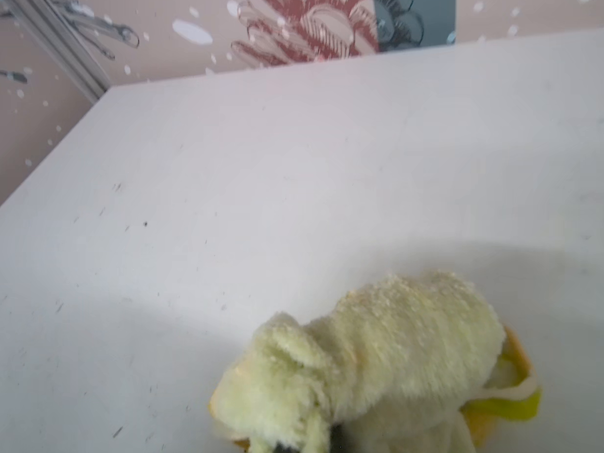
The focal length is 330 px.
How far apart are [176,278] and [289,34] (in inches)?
13.34

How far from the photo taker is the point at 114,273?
1.089ft

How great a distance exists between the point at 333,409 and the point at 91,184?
0.484m

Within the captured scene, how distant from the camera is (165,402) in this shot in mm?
232

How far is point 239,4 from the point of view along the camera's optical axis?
456 millimetres

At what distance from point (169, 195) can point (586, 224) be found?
37.1 centimetres

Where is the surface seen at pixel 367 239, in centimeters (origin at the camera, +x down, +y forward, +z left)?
(1.0, 25.2, -5.1)

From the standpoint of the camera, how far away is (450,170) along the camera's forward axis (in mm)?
262

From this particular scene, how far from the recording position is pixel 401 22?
1.292ft

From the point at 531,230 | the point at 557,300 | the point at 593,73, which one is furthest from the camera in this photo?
the point at 593,73

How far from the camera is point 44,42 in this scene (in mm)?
600

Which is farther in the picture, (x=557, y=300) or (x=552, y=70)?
(x=552, y=70)

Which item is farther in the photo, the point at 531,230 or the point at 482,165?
the point at 482,165

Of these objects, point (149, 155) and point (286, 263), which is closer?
point (286, 263)

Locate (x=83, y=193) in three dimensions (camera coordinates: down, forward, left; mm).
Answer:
(-40, 447, 288)

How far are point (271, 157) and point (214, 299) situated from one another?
15.3cm

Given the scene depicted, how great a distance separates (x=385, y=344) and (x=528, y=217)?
187mm

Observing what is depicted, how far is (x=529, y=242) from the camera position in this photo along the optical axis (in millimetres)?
208

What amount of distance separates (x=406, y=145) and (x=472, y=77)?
9.7 cm

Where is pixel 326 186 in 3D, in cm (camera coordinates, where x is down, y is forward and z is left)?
(-3.3, 30.0, -2.3)

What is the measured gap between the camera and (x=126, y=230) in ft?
1.200

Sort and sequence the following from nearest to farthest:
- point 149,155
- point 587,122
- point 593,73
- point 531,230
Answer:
point 531,230
point 587,122
point 593,73
point 149,155

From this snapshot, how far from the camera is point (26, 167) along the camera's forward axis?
0.595 m
